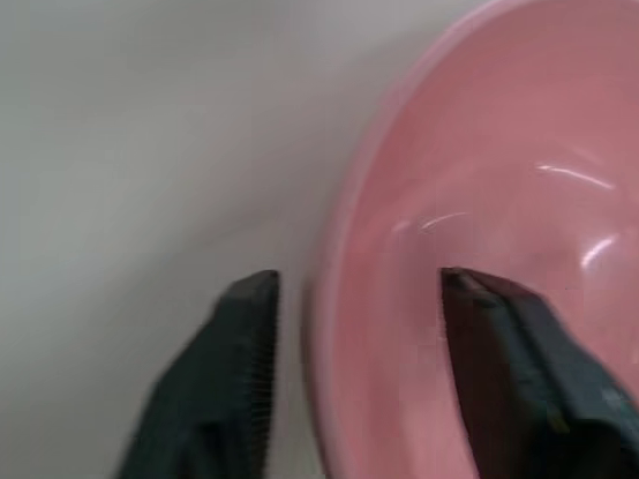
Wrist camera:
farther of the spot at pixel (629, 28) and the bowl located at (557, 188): the bowl located at (557, 188)
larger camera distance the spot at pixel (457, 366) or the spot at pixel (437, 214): the spot at pixel (437, 214)
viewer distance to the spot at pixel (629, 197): 13.1 centimeters
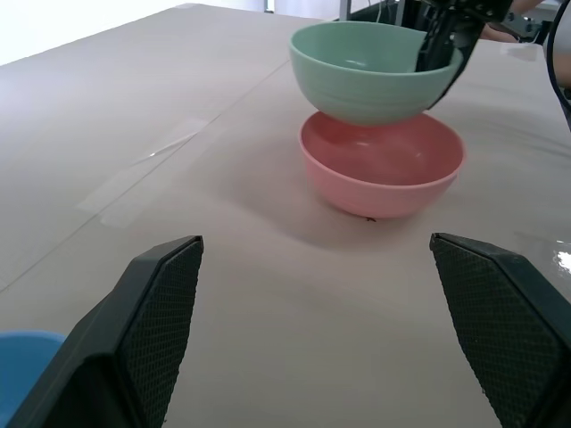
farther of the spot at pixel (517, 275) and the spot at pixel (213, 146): the spot at pixel (213, 146)
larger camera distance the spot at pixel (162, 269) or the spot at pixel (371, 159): the spot at pixel (371, 159)
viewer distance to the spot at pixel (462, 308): 8.6 centimeters
